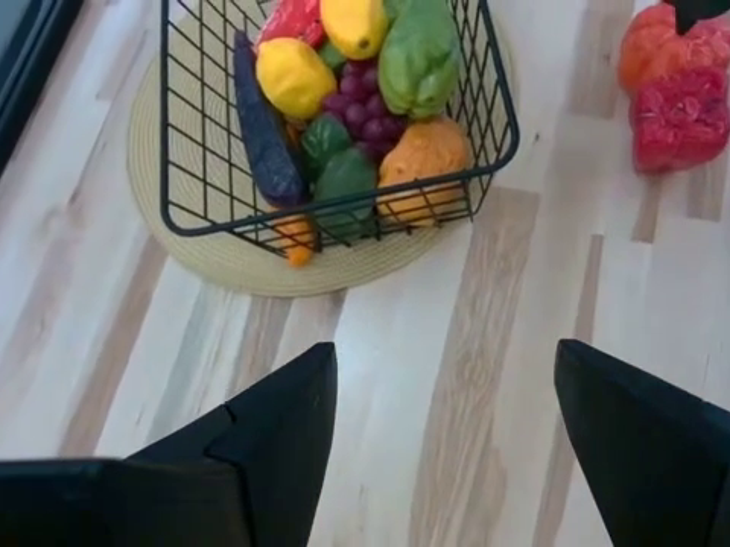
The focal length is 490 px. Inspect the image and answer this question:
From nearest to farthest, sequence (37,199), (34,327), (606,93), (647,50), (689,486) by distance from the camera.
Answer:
(689,486)
(647,50)
(606,93)
(34,327)
(37,199)

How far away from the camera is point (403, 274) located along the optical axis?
1.301 ft

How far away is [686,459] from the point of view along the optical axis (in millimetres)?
61

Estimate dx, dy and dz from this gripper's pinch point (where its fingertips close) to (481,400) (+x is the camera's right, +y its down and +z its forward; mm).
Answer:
(68, 73, 247)

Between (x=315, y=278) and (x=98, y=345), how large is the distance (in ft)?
0.68

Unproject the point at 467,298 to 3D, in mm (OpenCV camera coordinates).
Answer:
(80, 19, 378)

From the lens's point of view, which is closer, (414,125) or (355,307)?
(414,125)

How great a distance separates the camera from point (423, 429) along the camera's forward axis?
0.36m

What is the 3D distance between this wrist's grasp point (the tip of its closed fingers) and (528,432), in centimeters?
27.0

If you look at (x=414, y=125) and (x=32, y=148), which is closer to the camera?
(x=414, y=125)

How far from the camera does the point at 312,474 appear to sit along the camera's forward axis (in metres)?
0.09

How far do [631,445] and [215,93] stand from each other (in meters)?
0.47

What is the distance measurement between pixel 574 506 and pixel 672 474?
1.001 feet

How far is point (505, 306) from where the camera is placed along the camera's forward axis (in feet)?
1.21

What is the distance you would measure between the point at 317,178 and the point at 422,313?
13.4 cm

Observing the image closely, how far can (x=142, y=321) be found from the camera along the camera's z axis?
0.45 m

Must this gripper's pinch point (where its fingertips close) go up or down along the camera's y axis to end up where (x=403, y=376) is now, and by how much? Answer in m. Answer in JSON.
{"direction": "down", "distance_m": 0.058}

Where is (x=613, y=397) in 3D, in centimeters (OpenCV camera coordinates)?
(4.1, 2.0, 7.8)

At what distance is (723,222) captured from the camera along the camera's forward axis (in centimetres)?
34.3

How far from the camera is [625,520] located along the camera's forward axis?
76 mm

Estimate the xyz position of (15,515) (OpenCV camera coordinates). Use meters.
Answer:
(-0.026, 0.018, 0.038)

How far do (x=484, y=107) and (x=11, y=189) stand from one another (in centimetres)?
48.1

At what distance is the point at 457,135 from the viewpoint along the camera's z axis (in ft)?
1.20

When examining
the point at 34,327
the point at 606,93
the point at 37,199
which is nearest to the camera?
the point at 606,93

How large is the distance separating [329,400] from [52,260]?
1.614 ft

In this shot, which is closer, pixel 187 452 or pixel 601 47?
pixel 187 452

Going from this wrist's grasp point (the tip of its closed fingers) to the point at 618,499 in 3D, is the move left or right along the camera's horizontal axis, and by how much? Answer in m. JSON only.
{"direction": "right", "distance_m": 0.024}
